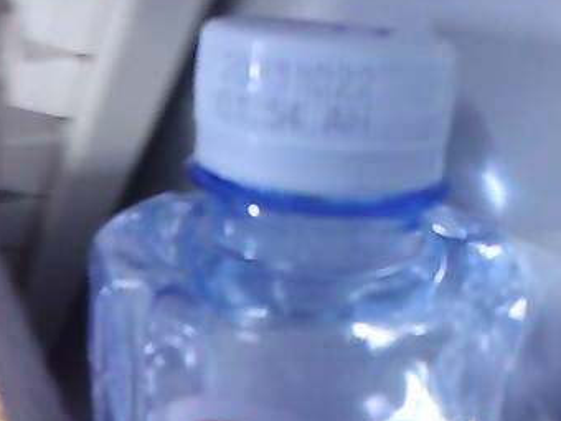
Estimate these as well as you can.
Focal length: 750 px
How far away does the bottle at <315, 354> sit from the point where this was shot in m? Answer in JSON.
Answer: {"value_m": 0.074}
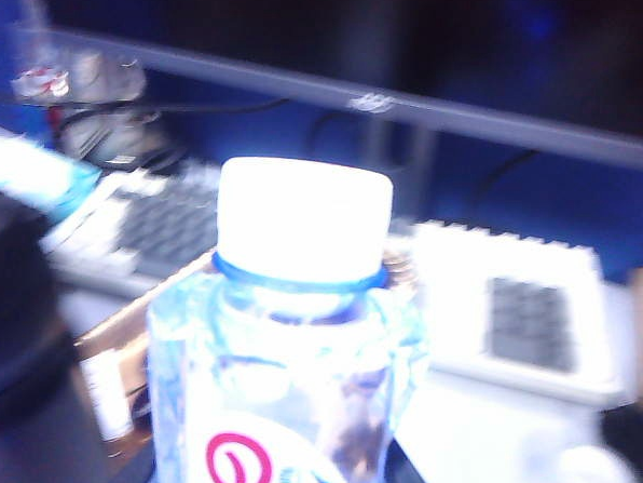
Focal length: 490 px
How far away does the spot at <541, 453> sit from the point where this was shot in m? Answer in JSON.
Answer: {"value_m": 0.321}
